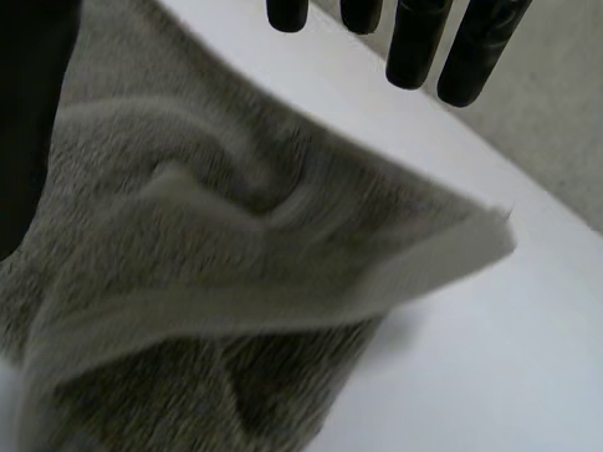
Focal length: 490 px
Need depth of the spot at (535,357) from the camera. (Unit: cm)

30.8

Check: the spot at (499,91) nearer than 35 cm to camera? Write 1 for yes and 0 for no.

0

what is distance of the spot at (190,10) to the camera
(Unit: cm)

41.5

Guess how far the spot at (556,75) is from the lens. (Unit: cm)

53.6

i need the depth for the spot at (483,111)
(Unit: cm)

58.3

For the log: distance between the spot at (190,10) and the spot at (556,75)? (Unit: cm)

38.9

